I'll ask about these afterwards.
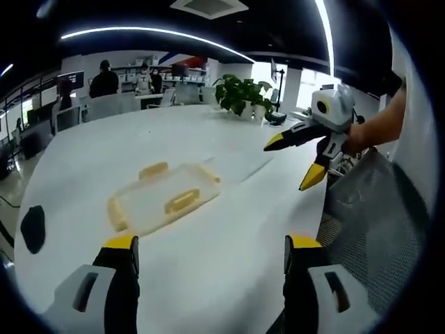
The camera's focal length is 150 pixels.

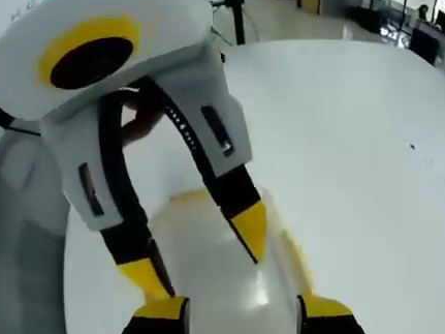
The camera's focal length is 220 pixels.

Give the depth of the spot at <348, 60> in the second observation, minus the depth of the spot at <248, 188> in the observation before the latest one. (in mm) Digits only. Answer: 197
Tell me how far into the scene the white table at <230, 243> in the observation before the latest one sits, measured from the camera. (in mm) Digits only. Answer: 175
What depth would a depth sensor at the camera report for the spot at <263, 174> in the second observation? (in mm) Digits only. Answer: 277
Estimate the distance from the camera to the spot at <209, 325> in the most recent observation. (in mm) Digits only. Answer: 174
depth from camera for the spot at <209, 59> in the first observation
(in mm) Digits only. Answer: 5211
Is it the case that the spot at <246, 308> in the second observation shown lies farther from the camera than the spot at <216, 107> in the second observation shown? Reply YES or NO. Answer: YES
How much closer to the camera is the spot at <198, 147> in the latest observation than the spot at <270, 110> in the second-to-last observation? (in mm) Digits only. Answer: 731
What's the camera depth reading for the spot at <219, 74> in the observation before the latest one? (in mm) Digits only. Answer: 5986
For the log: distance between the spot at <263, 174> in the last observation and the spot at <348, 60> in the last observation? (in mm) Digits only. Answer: 472
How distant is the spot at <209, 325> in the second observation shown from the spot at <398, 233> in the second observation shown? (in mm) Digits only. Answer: 243
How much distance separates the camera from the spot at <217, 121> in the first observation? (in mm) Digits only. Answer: 761
